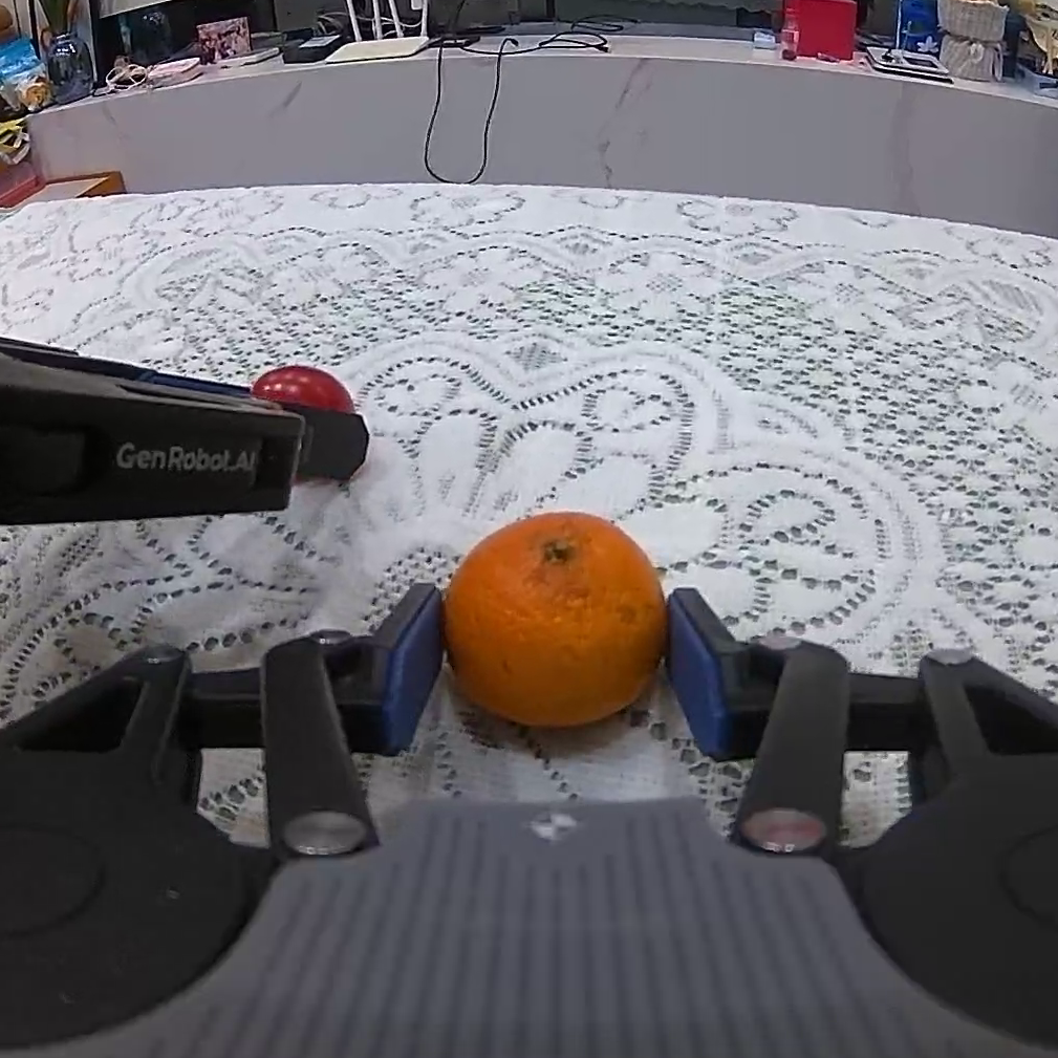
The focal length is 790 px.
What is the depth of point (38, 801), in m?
0.05
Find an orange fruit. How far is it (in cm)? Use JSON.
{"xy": [554, 605], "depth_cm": 13.0}
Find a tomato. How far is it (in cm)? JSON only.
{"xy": [332, 397], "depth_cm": 21.5}
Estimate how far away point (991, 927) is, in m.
0.04
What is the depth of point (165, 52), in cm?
175.5
